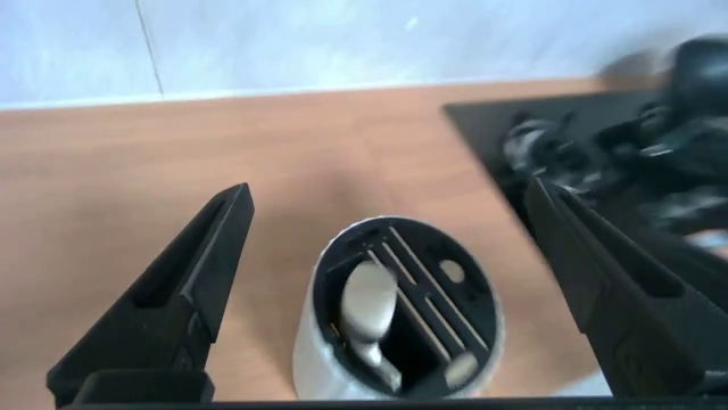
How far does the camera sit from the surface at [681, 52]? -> 33.1 in
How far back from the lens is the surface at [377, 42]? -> 27.5 in
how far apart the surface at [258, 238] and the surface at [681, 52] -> 39.8 in
